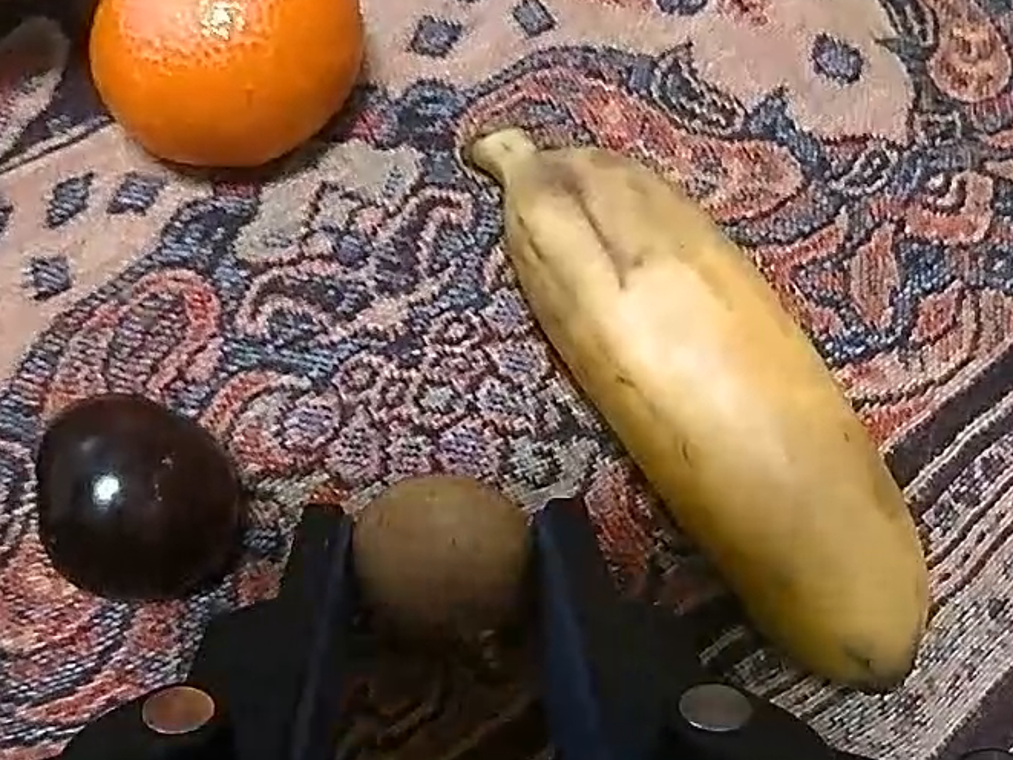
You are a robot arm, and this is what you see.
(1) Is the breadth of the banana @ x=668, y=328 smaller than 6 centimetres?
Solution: Yes
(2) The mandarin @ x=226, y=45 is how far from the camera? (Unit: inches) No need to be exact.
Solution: 6 inches
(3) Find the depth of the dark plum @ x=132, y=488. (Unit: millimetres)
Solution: 116 millimetres
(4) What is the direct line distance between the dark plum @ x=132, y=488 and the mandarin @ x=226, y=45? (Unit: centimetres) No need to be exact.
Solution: 7 centimetres
